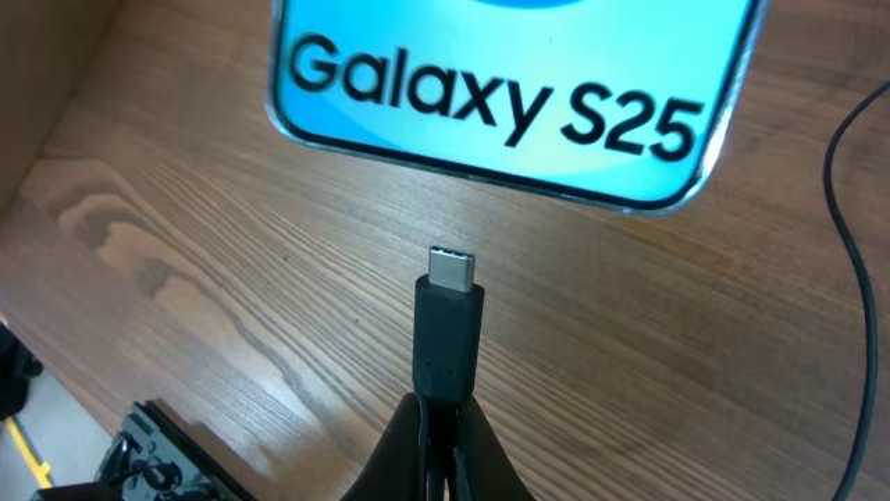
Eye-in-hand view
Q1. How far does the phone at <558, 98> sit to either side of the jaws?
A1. 1.9 cm right

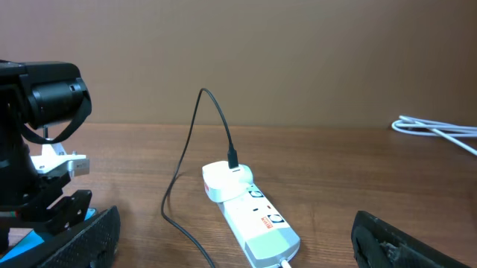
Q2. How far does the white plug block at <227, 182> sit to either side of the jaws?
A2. 1.3 cm left

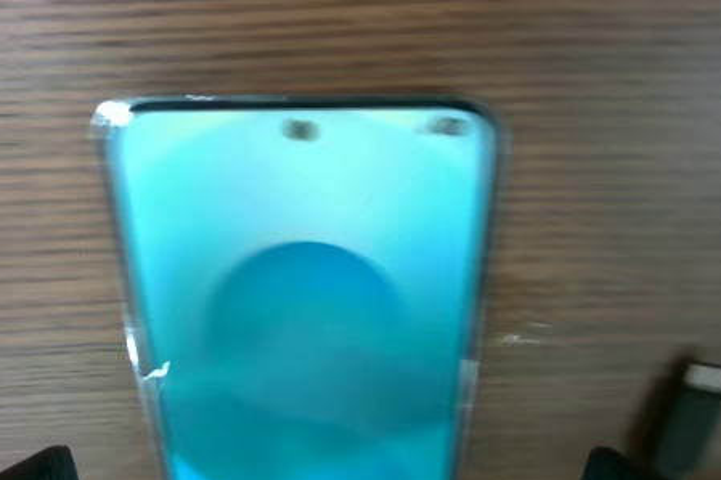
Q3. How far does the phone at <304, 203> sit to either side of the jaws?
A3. 0.5 cm left

